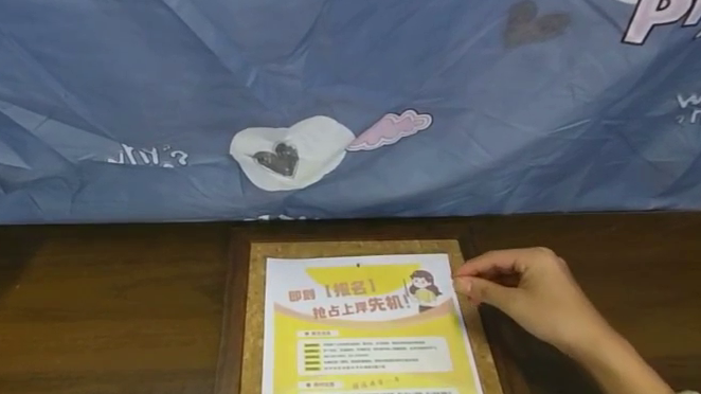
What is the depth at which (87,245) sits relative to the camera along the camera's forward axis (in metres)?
0.62

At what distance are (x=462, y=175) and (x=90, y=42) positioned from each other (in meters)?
0.41

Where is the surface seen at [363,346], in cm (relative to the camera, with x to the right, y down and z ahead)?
(1.3, 16.9, 54.8)

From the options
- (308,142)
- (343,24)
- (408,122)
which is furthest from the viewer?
(408,122)

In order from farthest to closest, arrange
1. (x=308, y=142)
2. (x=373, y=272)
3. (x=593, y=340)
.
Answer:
(x=373, y=272)
(x=308, y=142)
(x=593, y=340)

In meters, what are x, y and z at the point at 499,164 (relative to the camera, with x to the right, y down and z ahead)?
(0.160, -0.040, 0.596)

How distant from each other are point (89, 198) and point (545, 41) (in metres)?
0.51

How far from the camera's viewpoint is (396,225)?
68.3 cm

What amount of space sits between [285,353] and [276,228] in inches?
7.19

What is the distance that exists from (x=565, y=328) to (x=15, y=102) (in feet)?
1.53

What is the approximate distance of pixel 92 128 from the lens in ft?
1.45

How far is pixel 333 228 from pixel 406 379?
0.728 feet

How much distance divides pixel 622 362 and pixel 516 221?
32.4 cm

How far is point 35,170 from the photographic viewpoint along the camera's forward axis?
0.49 m

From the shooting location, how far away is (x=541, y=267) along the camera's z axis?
0.44 meters

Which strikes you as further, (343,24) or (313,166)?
(313,166)

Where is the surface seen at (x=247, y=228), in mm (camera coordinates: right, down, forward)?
(-127, 42, 646)

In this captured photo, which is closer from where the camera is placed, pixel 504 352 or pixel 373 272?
pixel 504 352

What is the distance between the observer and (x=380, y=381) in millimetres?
523

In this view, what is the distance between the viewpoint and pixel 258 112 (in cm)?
43.3

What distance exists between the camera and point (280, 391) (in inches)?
19.83

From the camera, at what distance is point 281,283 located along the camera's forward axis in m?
0.59
